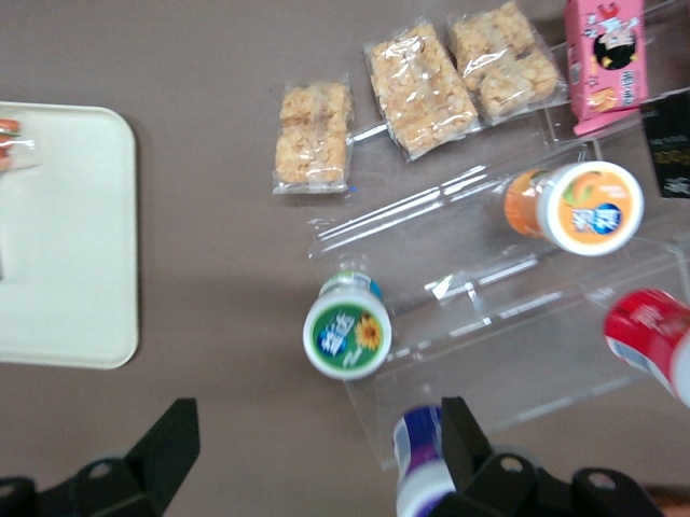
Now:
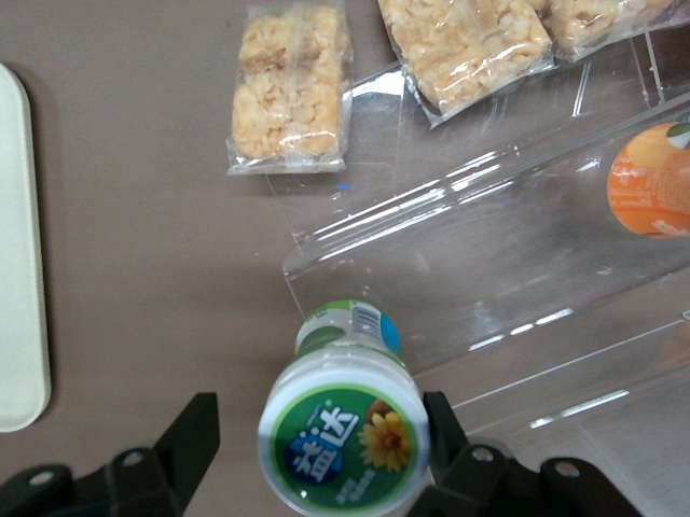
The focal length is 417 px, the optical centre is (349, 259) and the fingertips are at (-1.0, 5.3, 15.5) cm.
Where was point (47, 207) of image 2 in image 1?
[143, 212]
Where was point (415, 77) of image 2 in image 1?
[394, 131]
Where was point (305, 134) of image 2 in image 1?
[323, 168]
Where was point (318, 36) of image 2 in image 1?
[331, 104]
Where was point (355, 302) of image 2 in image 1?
[355, 272]
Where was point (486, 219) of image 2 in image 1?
[435, 223]
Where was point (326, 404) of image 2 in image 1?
[339, 312]
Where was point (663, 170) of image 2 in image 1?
[525, 198]
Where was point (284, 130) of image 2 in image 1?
[309, 166]
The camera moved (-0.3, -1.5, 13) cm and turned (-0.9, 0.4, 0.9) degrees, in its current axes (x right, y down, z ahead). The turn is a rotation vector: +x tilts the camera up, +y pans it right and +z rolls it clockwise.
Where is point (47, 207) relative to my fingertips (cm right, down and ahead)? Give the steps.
In image 1: (143, 212)
Lens distortion: small
With the camera's turn undone = (143, 212) rotated by (0.9, -0.4, -0.9) degrees = (138, 208)
Disparity in x = 138 - 47 = 91 px
Pixels from centre = 138 - 349 = -211 px
Depth = (focal length · move right - pixels from centre · move ahead) / disparity = (417 · (-0.3) - (-211) · 13) / 91 = (-125.1 - (-2743)) / 91 = 2617.9 / 91 = 28.8 cm
Right of the camera ≈ -21.1 cm
Down from the camera ≈ -3.6 cm
Offset = (right, down, depth) - fingertips = (-21.1, -3.6, 28.8) - (-1.0, 5.3, 15.5) = (-20.1, -8.9, 13.3) cm
Is that point where the fingertips would close? no
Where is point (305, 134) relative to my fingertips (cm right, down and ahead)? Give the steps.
In image 1: (323, 168)
Lens distortion: small
With the camera's turn undone = (323, 168) rotated by (0.9, -0.4, -0.9) degrees = (318, 162)
Disparity in y = 162 - 134 = 28 px
Pixels from centre = 162 - 259 = -97 px
Depth = (focal length · move down - pixels from centre · move ahead) / disparity = (417 · (-1.5) - (-97) · 13) / 28 = (-625.5 - (-1261)) / 28 = 635.5 / 28 = 22.7 cm
Right of the camera = (x - centre x) · depth / focal length = (305 - 349) · 22.7 / 417 = -2.4 cm
Down from the camera = (y - centre y) · depth / focal length = (134 - 259) · 22.7 / 417 = -6.8 cm
Offset = (right, down, depth) - fingertips = (-2.4, -6.8, 22.7) - (-1.0, 5.3, 15.5) = (-1.4, -12.1, 7.2) cm
Is that point where the fingertips would close? no
